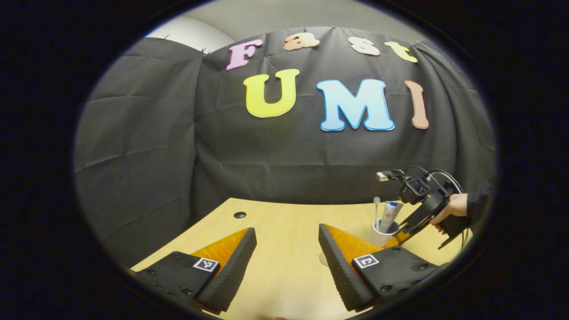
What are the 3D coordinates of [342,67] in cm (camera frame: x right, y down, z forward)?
(42.2, -77.9, 74.2)

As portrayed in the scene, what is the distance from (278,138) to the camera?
90.5 cm

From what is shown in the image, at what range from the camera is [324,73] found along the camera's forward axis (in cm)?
79.0

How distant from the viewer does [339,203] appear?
0.815 m

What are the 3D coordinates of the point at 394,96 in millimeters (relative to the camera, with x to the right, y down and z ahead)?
(743, -499, 627)

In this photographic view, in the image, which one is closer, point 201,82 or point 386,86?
point 386,86

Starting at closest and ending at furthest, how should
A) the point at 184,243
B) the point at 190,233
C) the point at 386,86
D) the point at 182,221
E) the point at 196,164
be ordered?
the point at 184,243 < the point at 190,233 < the point at 386,86 < the point at 182,221 < the point at 196,164

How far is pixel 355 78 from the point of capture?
72.4cm

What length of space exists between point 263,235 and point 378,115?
94.1 cm

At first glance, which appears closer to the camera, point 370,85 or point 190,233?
point 190,233

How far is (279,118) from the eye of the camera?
35.27 inches

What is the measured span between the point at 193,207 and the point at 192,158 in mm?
506

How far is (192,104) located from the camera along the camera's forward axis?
1.043m

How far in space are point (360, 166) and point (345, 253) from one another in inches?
31.61

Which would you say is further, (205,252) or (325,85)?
(325,85)

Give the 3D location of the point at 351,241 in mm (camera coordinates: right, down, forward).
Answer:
(57, 78, 92)

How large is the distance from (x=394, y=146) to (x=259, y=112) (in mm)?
937

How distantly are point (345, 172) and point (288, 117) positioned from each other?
1.749 ft

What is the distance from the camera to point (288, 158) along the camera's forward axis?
0.894 metres

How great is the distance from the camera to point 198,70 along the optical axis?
1.000 meters

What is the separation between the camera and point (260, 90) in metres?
0.920

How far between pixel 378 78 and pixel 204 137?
4.859ft

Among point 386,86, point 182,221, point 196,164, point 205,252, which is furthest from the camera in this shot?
point 196,164
